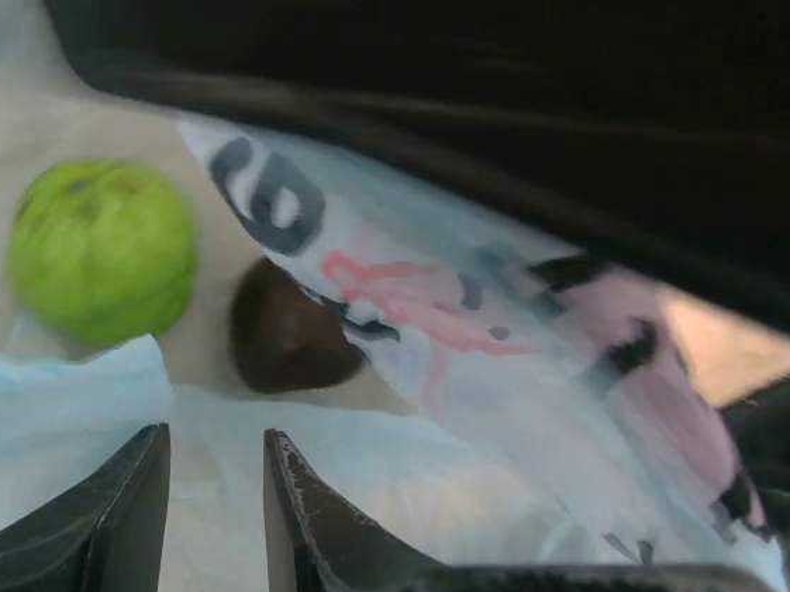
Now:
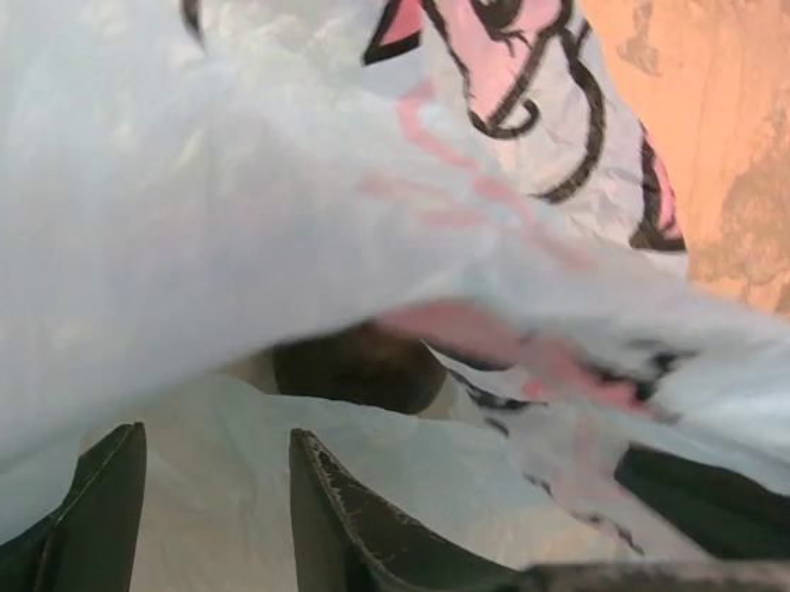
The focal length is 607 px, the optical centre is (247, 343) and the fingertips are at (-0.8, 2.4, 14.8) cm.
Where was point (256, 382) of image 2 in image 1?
[219, 385]
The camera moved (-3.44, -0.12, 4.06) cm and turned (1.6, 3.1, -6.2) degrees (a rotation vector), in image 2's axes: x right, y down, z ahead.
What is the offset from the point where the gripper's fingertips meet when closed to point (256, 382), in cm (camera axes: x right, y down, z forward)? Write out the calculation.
In image 1: (219, 385)
Lens distortion: small
Without the rotation = (219, 385) rotated by (-1.6, -3.1, 6.2) degrees = (181, 397)
Parallax in x = 181 - 256 = -75 px
Pixels from centre = 181 - 247 = -66 px
Depth = (focal length * move right - pixels from centre * move ahead) / parallax = (607 * (-3.44) - (-66) * 4.06) / (-75) = (-2088.08 - (-267.96)) / (-75) = -1820.12 / (-75) = 24.3 cm
Right of the camera = (x - centre x) * depth / focal length = (256 - 247) * 24.3 / 607 = 0.4 cm
Down from the camera = (y - centre y) * depth / focal length = (382 - 343) * 24.3 / 607 = 1.6 cm
From the fingertips = (right, down, depth) - fingertips = (0.4, 1.6, 24.3) - (-0.8, 2.4, 14.8) = (1.2, -0.8, 9.5) cm
Is that point where the fingertips would close? no
